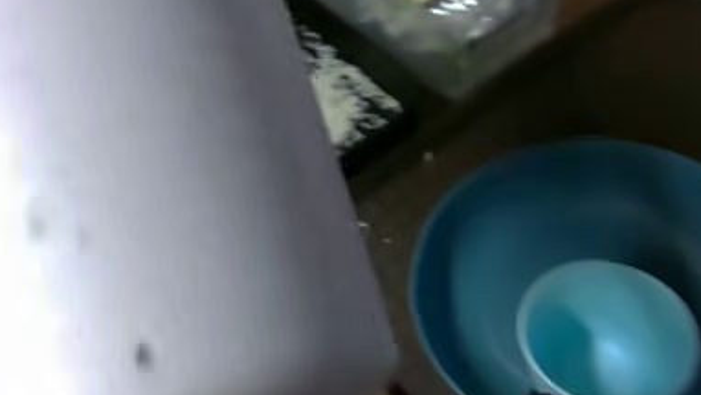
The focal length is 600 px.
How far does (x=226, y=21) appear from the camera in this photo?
7.5cm

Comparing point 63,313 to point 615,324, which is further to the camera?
point 615,324

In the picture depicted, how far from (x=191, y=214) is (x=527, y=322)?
0.288m

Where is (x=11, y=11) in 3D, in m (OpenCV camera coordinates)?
(-0.040, -0.022, 0.065)

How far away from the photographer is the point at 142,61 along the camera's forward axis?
6.7 cm

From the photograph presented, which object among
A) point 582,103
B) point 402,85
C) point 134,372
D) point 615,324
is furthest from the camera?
point 402,85

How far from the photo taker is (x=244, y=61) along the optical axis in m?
0.075

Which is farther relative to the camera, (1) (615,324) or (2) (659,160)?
(2) (659,160)

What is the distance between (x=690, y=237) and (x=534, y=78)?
0.570 feet

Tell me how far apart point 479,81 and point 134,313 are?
1.568ft

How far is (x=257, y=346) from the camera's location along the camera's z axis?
61 mm

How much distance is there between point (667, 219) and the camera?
0.414 meters

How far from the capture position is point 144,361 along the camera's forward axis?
57 millimetres

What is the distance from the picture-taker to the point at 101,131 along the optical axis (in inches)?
2.49

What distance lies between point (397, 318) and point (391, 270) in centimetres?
3.8

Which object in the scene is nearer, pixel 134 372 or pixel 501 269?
pixel 134 372

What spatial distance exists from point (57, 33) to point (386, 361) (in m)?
0.056

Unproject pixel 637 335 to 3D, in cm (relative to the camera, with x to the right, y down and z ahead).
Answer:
(15.2, 7.5, 34.4)

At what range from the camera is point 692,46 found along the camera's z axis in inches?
19.66

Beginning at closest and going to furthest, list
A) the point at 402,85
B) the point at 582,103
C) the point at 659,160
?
the point at 659,160 → the point at 582,103 → the point at 402,85

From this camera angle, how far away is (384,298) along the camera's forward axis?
1.435 feet

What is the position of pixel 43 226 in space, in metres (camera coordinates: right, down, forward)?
(-0.033, 0.003, 0.060)
